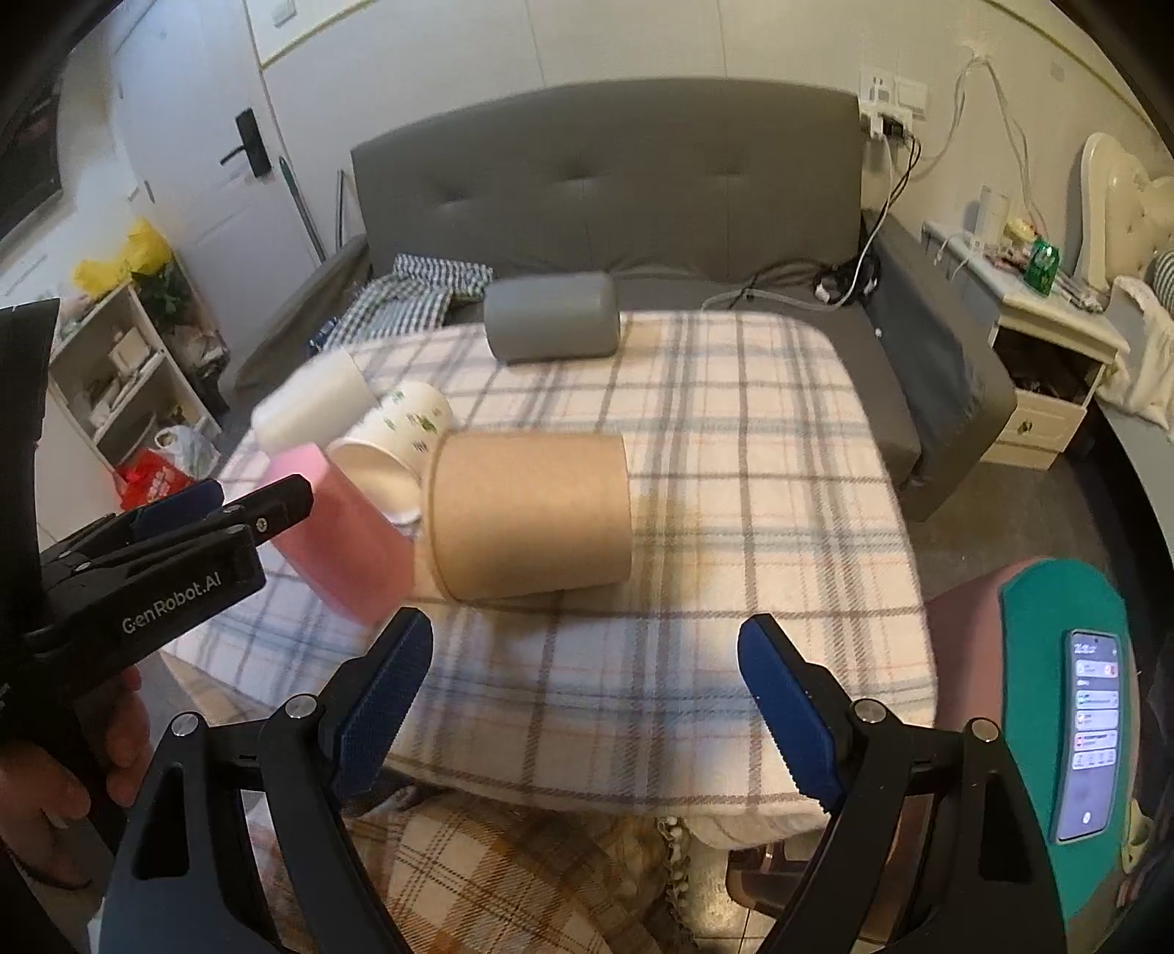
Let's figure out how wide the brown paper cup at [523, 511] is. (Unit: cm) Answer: 8.7
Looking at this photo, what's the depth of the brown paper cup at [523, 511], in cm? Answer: 18.4
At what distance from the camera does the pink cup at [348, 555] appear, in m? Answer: 0.203
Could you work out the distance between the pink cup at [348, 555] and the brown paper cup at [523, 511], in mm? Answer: 98
